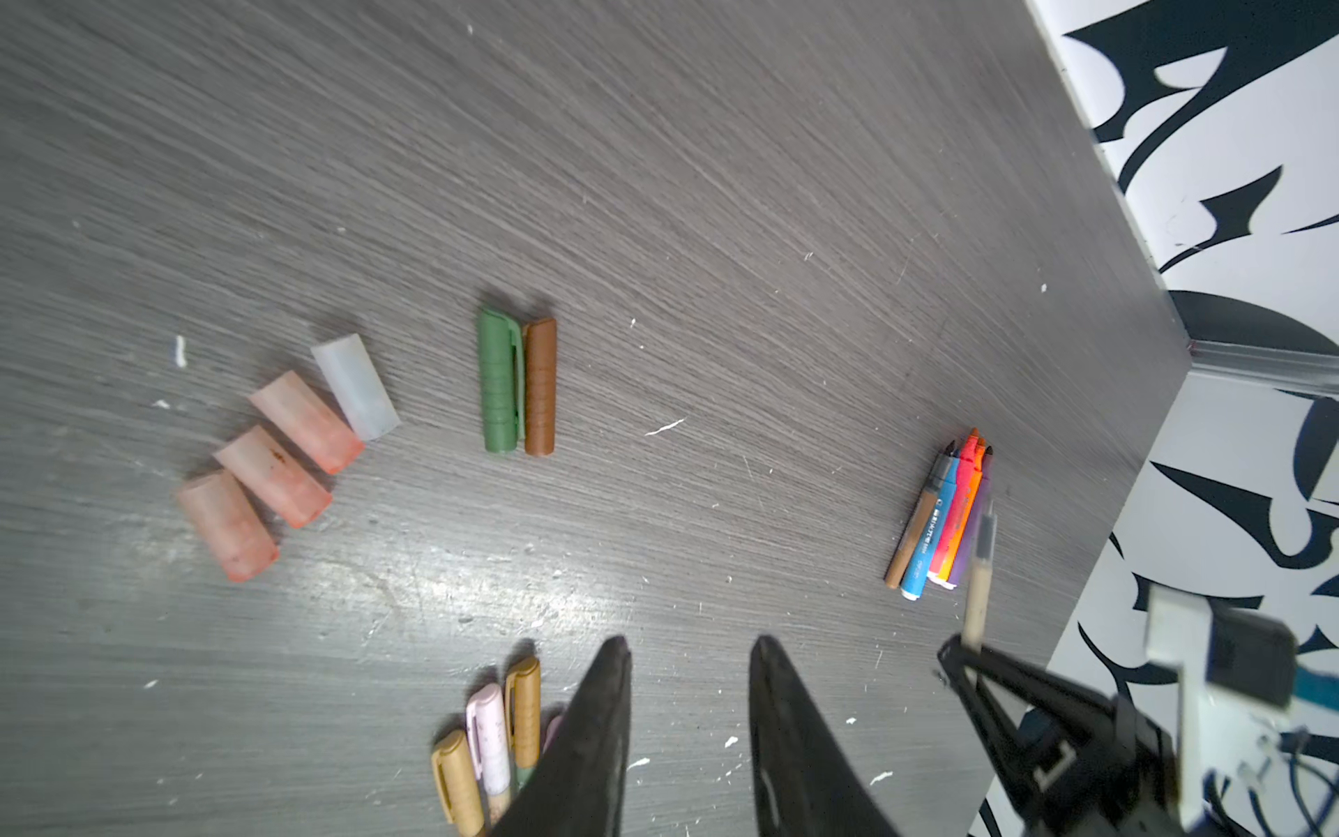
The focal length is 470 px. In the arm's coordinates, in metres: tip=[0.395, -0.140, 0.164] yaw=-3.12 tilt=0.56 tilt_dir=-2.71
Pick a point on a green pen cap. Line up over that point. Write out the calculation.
Green pen cap: at (499, 329)
Where the gripper would land: (530, 452)
Offset right in the image: about -0.009 m
Offset up in the image: about 0.052 m
Image right, in the arm's axes = (cos(yaw), sin(yaw)) = (cos(-3.12), sin(-3.12)) = (-1.000, -0.022)
Image up, in the arm's axes = (-sin(yaw), cos(yaw)) = (0.022, -1.000)
Move = offset right * image right + offset up * image up = -0.009 * (-1.000, -0.022) + 0.052 * (0.022, -1.000) = (0.010, -0.052) m
New position = tip + move = (0.395, -0.140) + (0.010, -0.052) = (0.405, -0.192) m
Length of the move = sqrt(0.010^2 + (-0.052)^2) = 0.053 m
Lined up before the move (within 0.02 m)? 0.053 >= 0.02, so no
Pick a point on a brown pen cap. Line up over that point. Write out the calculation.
Brown pen cap: at (541, 333)
Where the gripper would land: (530, 452)
Offset right in the image: about 0.008 m
Offset up in the image: about 0.050 m
Image right, in the arm's axes = (cos(yaw), sin(yaw)) = (cos(-3.12), sin(-3.12)) = (-1.000, -0.022)
Image up, in the arm's axes = (-sin(yaw), cos(yaw)) = (0.022, -1.000)
Move = offset right * image right + offset up * image up = 0.008 * (-1.000, -0.022) + 0.050 * (0.022, -1.000) = (-0.007, -0.050) m
New position = tip + move = (0.395, -0.140) + (-0.007, -0.050) = (0.388, -0.190) m
Length of the move = sqrt((-0.007)^2 + (-0.050)^2) = 0.050 m
Lined up before the move (within 0.02 m)? 0.050 >= 0.02, so no
